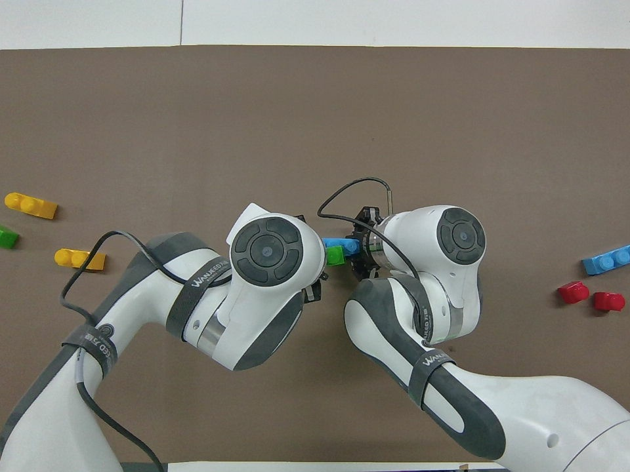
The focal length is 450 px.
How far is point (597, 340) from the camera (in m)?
0.84
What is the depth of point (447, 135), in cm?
88.0
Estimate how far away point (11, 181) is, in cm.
87.6
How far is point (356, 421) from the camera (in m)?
0.82
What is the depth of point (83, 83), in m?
0.90
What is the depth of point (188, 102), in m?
0.89
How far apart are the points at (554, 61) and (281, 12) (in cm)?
55.7
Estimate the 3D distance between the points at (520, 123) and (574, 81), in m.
0.14
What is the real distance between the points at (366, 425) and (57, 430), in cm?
55.8
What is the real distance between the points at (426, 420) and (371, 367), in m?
0.14
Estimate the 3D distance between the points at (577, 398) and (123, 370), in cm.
76.7
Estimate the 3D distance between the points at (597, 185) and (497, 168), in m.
0.20
